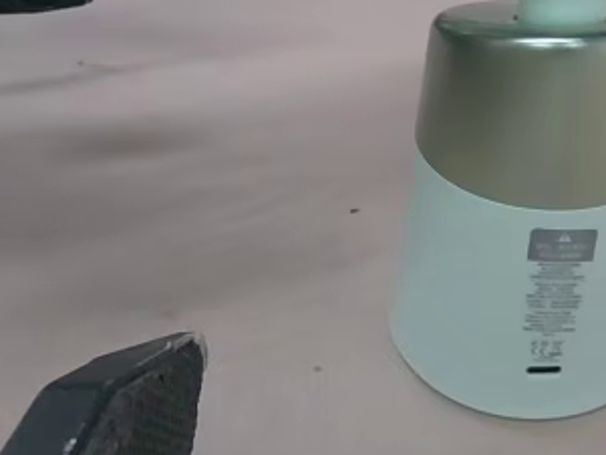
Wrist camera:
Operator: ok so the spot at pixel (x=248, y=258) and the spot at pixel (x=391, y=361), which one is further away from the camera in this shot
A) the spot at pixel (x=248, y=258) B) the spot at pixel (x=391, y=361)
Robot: A) the spot at pixel (x=248, y=258)
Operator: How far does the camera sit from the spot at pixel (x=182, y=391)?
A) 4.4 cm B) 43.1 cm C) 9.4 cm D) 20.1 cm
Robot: C) 9.4 cm
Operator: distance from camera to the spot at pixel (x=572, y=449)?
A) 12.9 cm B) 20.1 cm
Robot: B) 20.1 cm
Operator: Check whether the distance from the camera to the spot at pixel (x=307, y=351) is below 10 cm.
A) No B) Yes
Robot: A) No
